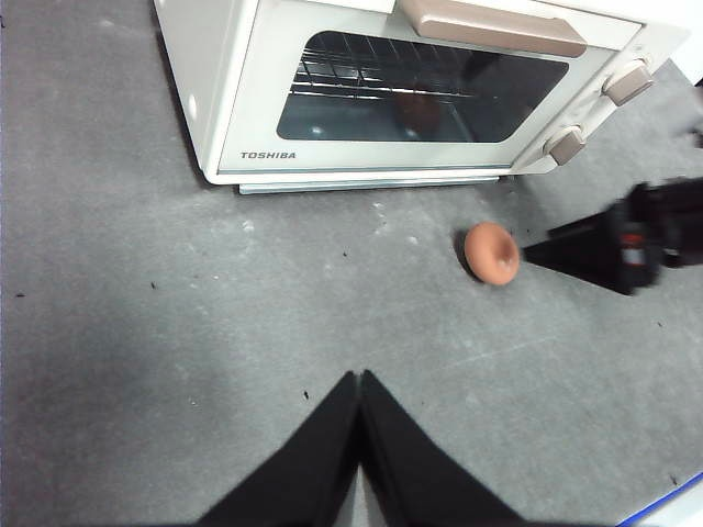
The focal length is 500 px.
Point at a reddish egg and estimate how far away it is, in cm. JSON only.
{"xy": [491, 251], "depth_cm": 44.3}
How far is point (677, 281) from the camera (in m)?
0.579
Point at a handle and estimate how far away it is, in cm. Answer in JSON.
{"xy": [455, 21], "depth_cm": 27.7}
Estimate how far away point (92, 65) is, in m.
0.409
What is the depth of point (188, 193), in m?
0.381
